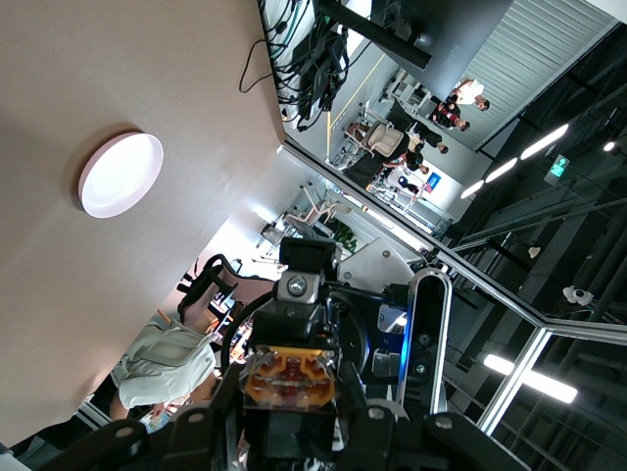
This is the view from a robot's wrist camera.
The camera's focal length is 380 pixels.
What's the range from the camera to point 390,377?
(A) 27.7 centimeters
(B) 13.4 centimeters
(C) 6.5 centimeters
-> A
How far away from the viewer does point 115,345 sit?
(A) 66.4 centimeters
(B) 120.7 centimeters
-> B
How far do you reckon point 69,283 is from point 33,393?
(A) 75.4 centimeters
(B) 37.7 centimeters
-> B
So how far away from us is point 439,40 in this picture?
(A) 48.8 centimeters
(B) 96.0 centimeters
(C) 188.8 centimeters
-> B
